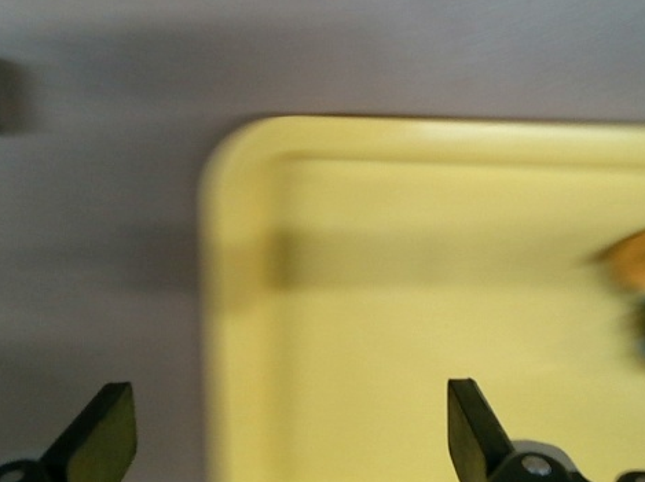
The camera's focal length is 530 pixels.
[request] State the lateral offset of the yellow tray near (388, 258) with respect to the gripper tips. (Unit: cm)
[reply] Right: 4 centimeters
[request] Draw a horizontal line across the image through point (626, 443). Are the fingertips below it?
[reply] No
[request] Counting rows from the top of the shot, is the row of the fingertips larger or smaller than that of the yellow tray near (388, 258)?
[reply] Larger
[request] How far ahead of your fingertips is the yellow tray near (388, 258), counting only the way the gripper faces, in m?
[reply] 0.10 meters
